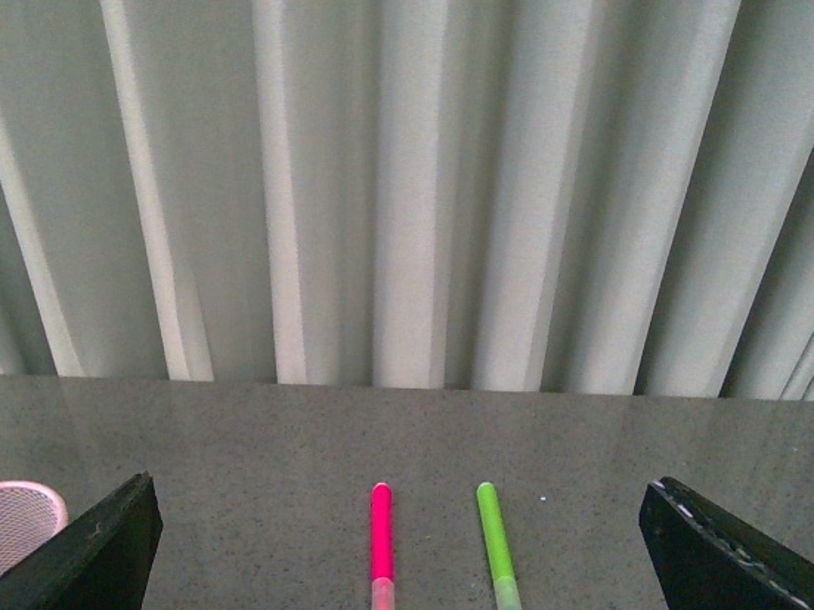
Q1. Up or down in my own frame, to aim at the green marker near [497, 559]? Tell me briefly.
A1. Down.

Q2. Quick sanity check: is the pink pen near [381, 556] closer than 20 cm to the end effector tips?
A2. No

